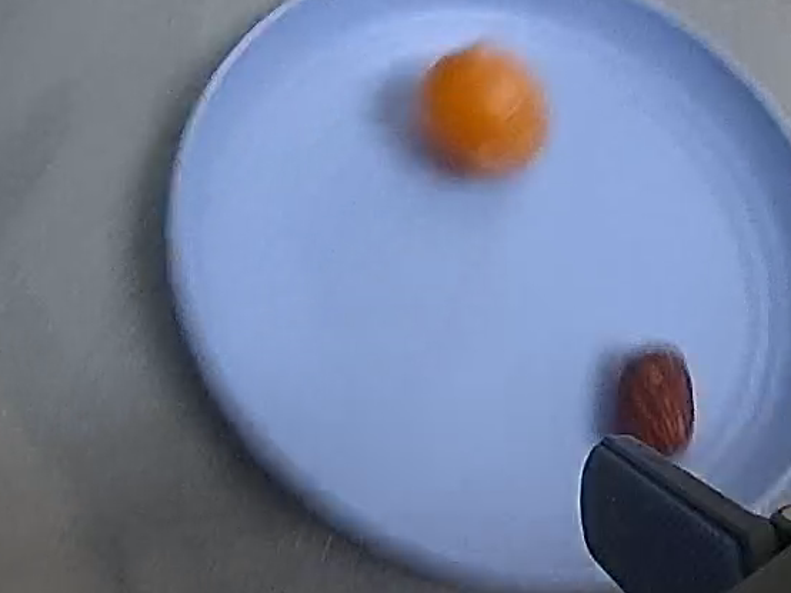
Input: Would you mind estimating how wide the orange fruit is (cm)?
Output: Something like 4.1 cm.
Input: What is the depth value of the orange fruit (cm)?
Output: 30.2 cm from the camera.
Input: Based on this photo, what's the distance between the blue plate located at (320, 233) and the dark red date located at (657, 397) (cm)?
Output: Just about 10.5 cm.
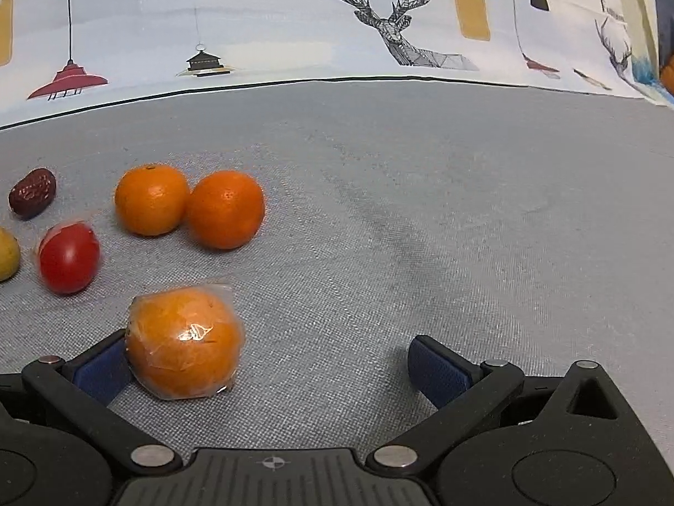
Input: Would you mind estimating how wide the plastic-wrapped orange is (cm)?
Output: Something like 3.7 cm.
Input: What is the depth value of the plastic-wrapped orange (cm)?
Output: 11.4 cm from the camera.
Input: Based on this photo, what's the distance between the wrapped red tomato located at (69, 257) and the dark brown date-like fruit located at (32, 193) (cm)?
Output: Just about 7.3 cm.
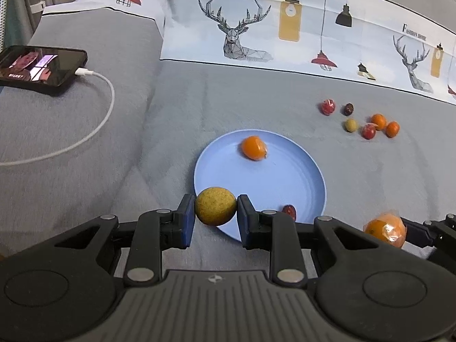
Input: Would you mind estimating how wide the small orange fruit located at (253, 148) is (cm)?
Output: Something like 4.5 cm.
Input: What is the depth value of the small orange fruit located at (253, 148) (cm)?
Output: 39.7 cm from the camera.
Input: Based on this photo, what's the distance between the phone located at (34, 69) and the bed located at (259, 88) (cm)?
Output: Just about 43.3 cm.
